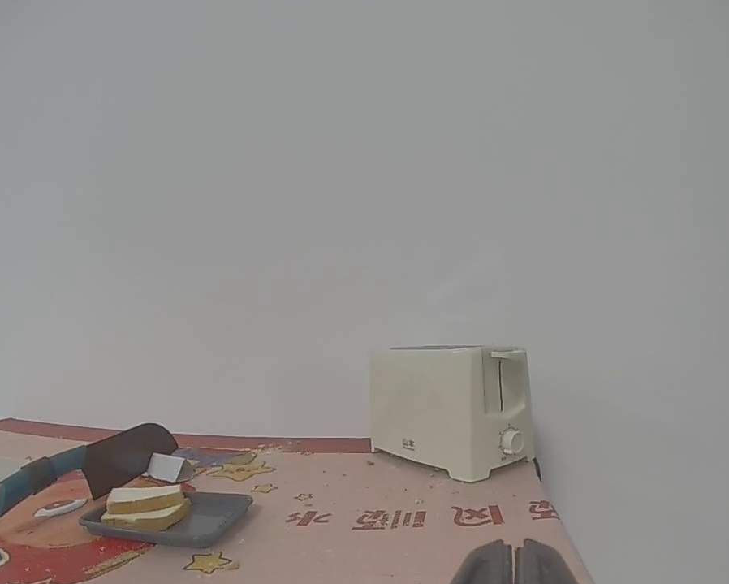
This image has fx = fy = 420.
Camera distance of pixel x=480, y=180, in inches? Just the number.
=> 28.1
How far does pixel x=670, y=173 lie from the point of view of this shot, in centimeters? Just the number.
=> 60.1
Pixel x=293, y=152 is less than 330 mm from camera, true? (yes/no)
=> No.
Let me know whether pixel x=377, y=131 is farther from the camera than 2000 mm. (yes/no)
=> No.
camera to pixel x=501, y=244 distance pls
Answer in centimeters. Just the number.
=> 69.0
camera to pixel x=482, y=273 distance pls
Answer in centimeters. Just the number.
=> 69.5
